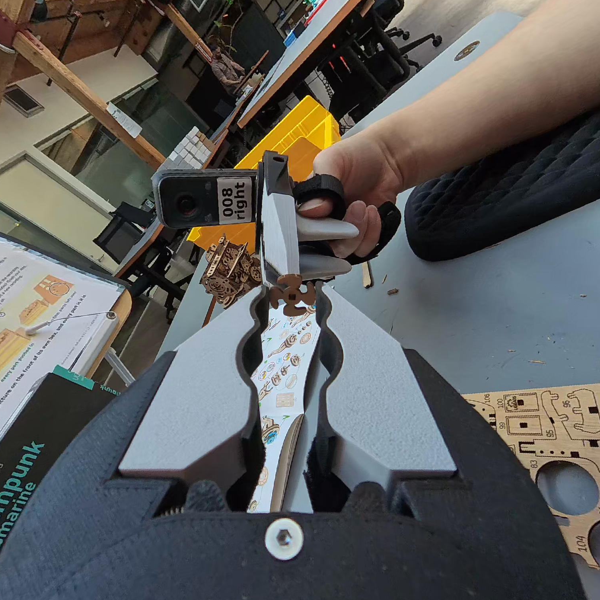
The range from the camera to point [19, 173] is 433 centimetres.
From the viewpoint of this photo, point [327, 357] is 11 centimetres away.
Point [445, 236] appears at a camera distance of 27 centimetres.
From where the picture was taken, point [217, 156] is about 355 centimetres away.
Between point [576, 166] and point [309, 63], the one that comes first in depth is point [576, 166].
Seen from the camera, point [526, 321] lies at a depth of 21 centimetres.
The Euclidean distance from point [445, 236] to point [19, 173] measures 584 centimetres.
